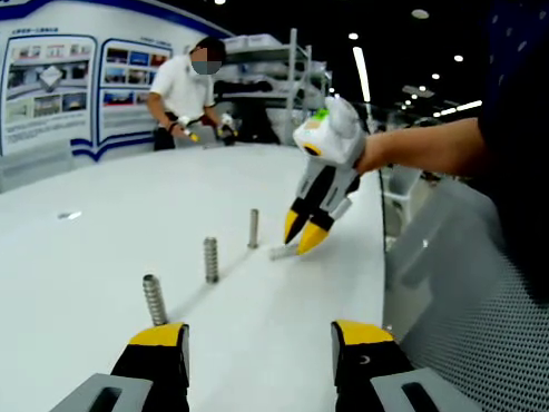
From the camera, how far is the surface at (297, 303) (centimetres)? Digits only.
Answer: 24.4
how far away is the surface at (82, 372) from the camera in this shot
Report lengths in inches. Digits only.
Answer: 4.3
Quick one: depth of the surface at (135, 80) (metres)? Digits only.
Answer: 1.906
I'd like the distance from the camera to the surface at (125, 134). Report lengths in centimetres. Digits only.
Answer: 201.9
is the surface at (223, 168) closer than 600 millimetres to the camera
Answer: No
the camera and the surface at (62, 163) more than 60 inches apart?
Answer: No
